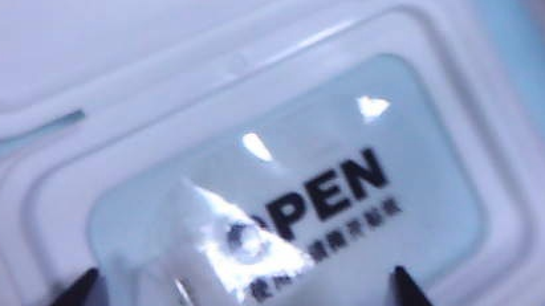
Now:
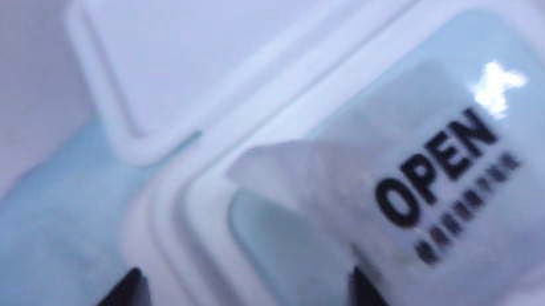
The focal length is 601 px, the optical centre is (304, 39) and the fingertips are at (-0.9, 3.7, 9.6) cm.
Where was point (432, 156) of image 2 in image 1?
[308, 195]
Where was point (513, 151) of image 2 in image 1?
[398, 197]
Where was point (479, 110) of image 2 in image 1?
[377, 153]
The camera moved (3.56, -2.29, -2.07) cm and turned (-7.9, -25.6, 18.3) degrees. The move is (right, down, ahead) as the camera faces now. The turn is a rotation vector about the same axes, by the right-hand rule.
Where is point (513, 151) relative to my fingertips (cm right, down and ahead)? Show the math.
In image 1: (398, 197)
Lens distortion: small
Corrected for the turn = (398, 197) rotated by (7.9, 25.6, -18.3) degrees = (750, 42)
Shift in x = 750 - 513 = 237 px
Pixels from centre = 750 - 304 = 446 px
Depth = (focal length × move right - pixels from centre × move ahead) / shift = (601 × 3.56 - 446 × (-2.07)) / 237 = (2139.56 - (-923.22)) / 237 = 3062.78 / 237 = 12.9 cm
Right of the camera = (x - centre x) × depth / focal length = (513 - 304) × 12.9 / 601 = 4.5 cm
Down from the camera = (y - centre y) × depth / focal length = (151 - 39) × 12.9 / 601 = 2.4 cm
From the fingertips = (right, down, depth) - fingertips = (4.5, 2.4, 12.9) - (-0.9, 3.7, 9.6) = (5.4, -1.3, 3.3) cm
Between the fingers? no
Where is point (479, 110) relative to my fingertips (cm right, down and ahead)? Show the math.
In image 1: (377, 153)
Lens distortion: small
Corrected for the turn = (377, 153) rotated by (7.9, 25.6, -18.3) degrees = (705, 0)
Shift in x = 705 - 479 = 226 px
Pixels from centre = 705 - 304 = 401 px
Depth = (focal length × move right - pixels from centre × move ahead) / shift = (601 × 3.56 - 401 × (-2.07)) / 226 = (2139.56 - (-830.07)) / 226 = 2969.63 / 226 = 13.1 cm
Right of the camera = (x - centre x) × depth / focal length = (479 - 304) × 13.1 / 601 = 3.8 cm
Down from the camera = (y - centre y) × depth / focal length = (110 - 39) × 13.1 / 601 = 1.5 cm
From the fingertips = (right, down, depth) - fingertips = (3.8, 1.5, 13.1) - (-0.9, 3.7, 9.6) = (4.7, -2.2, 3.5) cm
Between the fingers? no
